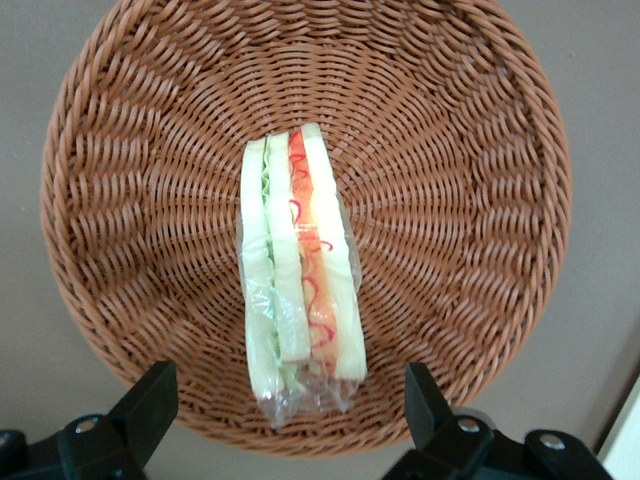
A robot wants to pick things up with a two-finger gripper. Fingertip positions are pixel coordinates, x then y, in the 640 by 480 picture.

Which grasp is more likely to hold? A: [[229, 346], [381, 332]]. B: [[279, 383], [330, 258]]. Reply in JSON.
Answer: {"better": "A", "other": "slips"}

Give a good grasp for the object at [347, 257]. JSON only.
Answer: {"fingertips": [[213, 298], [392, 268]]}

